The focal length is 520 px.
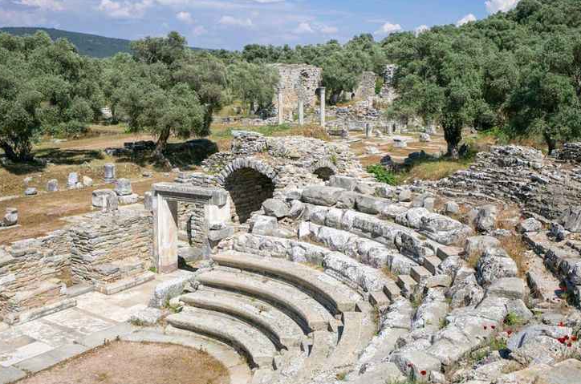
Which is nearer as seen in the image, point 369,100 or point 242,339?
point 242,339

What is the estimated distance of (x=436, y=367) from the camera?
18.5 feet

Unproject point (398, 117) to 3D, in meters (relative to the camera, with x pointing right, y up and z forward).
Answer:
(5.84, 4.04, 28.17)

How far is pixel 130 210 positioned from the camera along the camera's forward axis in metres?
16.0

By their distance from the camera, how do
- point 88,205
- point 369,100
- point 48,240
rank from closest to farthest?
point 48,240, point 88,205, point 369,100

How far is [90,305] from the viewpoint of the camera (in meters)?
13.1

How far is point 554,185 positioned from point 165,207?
1037 cm

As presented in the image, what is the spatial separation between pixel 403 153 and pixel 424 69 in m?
8.64

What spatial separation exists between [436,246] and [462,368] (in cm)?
402

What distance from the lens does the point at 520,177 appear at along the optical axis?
1139 cm

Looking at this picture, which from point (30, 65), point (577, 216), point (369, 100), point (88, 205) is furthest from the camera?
point (369, 100)

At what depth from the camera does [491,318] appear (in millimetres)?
6522

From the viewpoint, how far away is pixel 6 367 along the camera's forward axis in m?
10.1

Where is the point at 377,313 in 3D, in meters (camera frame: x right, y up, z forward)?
(1.47, -2.06, 8.86)

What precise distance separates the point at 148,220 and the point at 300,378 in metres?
9.48

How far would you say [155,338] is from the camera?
36.5 feet

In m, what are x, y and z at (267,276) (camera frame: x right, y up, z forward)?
(-0.50, -1.86, 11.57)

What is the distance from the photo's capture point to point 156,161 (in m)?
36.0

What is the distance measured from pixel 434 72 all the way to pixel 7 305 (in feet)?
73.5

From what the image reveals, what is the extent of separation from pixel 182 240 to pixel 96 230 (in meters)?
4.60

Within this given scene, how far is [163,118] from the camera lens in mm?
33400

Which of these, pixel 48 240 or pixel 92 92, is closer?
pixel 48 240

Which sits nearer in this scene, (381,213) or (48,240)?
(381,213)
